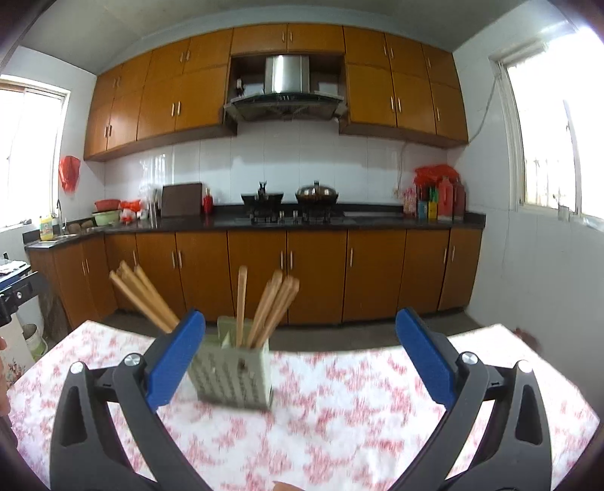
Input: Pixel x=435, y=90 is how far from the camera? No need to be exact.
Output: 136 cm.
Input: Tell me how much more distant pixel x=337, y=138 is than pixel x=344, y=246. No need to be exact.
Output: 38 cm.
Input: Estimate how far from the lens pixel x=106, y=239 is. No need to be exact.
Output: 137 cm.
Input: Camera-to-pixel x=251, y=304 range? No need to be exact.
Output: 151 cm.
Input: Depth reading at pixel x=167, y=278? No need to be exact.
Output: 145 cm.
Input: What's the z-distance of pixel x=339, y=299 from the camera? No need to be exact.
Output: 152 cm.
